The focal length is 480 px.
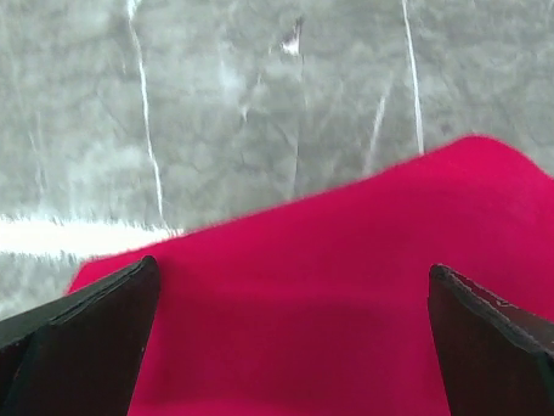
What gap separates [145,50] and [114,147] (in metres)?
0.036

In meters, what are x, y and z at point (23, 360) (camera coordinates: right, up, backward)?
(-0.044, -0.026, -0.084)

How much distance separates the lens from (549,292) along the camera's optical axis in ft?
0.537

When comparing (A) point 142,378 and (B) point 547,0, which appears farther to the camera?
(B) point 547,0

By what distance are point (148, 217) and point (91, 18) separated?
0.239 ft

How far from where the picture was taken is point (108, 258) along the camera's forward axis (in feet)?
0.545

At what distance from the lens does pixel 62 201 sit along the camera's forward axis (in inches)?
6.57

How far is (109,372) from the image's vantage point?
117 mm

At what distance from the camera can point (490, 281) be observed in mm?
163

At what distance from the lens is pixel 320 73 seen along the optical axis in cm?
17.5

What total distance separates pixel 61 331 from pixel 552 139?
0.586 feet

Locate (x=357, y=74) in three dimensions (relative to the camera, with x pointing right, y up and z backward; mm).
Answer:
(30, 49, -176)

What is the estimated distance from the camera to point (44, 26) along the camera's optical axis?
0.562ft

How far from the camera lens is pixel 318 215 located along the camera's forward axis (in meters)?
0.165

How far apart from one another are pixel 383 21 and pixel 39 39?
4.85 inches

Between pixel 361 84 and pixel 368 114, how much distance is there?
0.46 inches

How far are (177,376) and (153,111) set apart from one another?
0.299 ft

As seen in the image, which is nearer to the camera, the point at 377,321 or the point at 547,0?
the point at 377,321

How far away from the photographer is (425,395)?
0.160 metres

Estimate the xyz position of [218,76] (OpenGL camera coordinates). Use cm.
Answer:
(-2.1, 4.7, -17.3)
